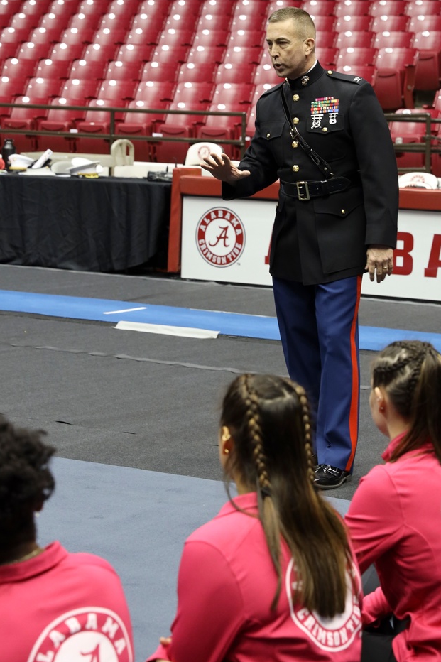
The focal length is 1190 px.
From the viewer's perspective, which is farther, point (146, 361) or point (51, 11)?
point (51, 11)

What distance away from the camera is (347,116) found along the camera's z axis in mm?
4527

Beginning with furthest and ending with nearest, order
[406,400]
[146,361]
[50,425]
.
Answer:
[146,361], [50,425], [406,400]

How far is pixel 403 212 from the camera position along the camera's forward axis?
30.6ft

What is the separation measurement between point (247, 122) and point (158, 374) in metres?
6.78

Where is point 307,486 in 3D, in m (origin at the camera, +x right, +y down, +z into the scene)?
(0.16, 0.29, 2.27)

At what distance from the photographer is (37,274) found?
34.8 feet

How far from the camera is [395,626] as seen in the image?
2.87 metres

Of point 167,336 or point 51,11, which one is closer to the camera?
point 167,336

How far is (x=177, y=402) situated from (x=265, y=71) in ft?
27.5

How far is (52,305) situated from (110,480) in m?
4.41

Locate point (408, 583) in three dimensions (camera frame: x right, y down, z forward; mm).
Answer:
(418, 560, 2664)

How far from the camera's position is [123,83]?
14.4m

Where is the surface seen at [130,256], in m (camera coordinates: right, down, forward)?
(-0.81, -0.67, 10.64)

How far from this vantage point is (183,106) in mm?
13595

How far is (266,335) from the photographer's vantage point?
7.82 meters

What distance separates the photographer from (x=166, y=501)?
175 inches

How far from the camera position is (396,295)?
940 centimetres

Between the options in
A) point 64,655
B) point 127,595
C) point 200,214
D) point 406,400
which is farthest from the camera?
point 200,214

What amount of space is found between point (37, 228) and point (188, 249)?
5.37 feet

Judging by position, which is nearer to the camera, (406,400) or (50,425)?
(406,400)

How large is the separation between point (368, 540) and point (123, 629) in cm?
77

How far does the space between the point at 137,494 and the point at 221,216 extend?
5.91 metres
